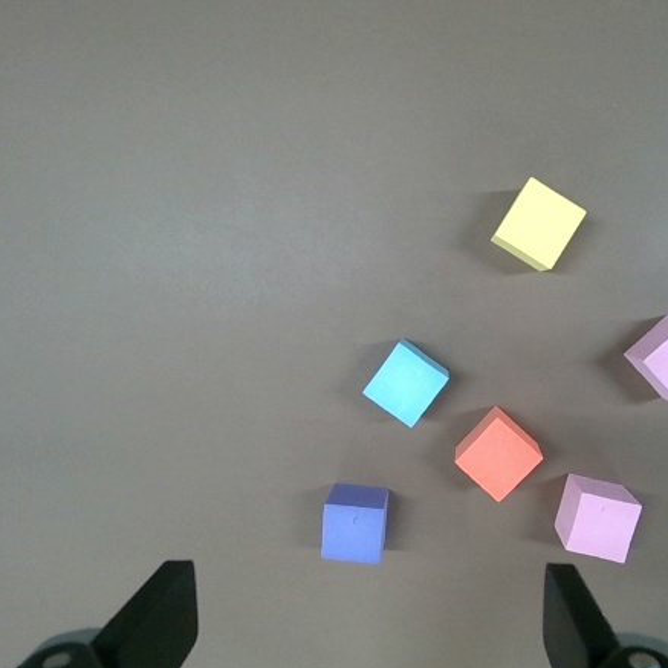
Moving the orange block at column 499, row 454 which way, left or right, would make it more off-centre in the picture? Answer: Right
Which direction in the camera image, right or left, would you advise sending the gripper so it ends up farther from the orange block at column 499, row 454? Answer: Left
